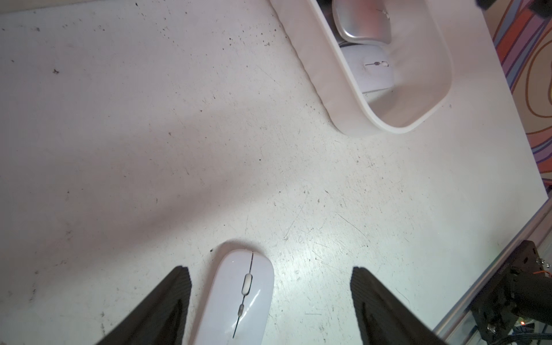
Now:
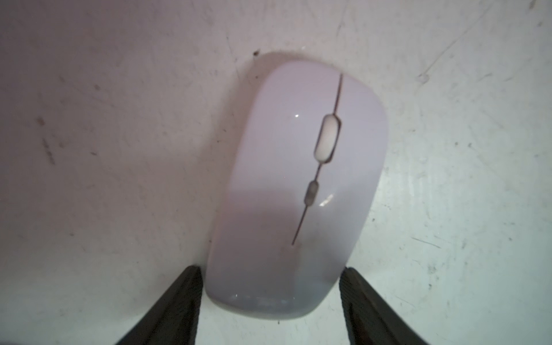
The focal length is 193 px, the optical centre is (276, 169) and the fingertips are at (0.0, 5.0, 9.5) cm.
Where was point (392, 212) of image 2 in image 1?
[290, 303]
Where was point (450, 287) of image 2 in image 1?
[336, 337]
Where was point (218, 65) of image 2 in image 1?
[194, 260]
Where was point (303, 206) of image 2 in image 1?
[237, 317]
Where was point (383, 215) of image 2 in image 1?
[286, 306]
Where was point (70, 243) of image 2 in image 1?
out of view
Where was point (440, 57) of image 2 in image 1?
[290, 228]
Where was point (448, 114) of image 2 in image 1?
[301, 249]
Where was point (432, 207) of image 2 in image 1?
[309, 293]
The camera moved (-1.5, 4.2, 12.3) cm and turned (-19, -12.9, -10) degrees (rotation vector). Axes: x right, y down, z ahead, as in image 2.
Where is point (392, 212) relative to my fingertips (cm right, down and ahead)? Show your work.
Same point in image 1: (290, 303)
Lens distortion: small
Corrected for the turn = (290, 303) rotated by (19, 12.9, 10) degrees = (314, 230)
Shift in x = 314 - 392 = -78 px
Pixels from centre = 314 - 276 = 38 px
Depth = (focal length · move right - pixels from centre · move ahead) / shift = (193 · (-1.5) - 38 · 12.3) / (-78) = (-289.5 - 467.4) / (-78) = -756.9 / (-78) = 9.7 cm
Right of the camera ≈ 5.8 cm
Down from the camera ≈ 2.0 cm
From the fingertips = (right, down, depth) - fingertips = (5.8, 2.0, 9.7) - (0.0, 5.0, 9.5) = (5.8, -3.0, 0.2) cm
Would the fingertips close on that exact spot? no
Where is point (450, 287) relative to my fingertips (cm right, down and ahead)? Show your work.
Same point in image 1: (336, 337)
Lens distortion: small
Corrected for the turn = (336, 337) rotated by (19, 12.9, 10) degrees = (348, 264)
Shift in x = 348 - 450 = -102 px
Pixels from centre = 348 - 276 = 72 px
Depth = (focal length · move right - pixels from centre · move ahead) / shift = (193 · (-1.5) - 72 · 12.3) / (-102) = (-289.5 - 885.6) / (-102) = -1175.1 / (-102) = 11.5 cm
Right of the camera ≈ 10.4 cm
Down from the camera ≈ 6.6 cm
From the fingertips = (right, down, depth) - fingertips = (10.4, 6.6, 11.5) - (0.0, 5.0, 9.5) = (10.4, 1.6, 2.0) cm
Would the fingertips close on that exact spot? no
